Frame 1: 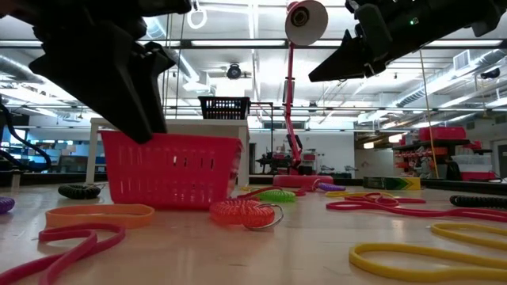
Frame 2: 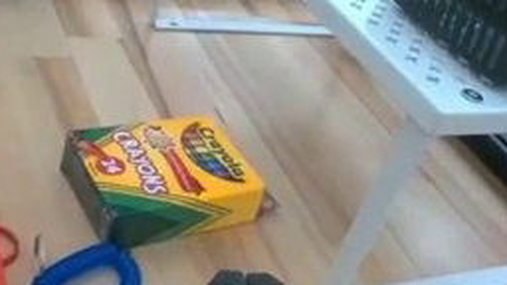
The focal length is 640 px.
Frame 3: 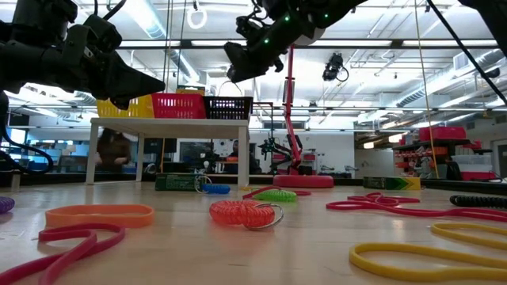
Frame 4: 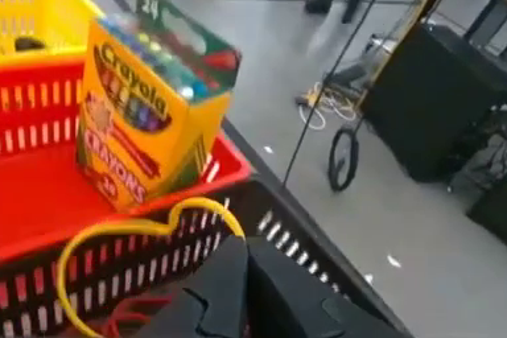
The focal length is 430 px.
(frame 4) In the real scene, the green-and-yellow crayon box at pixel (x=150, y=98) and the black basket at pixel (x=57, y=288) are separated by 89 millimetres, point to point.
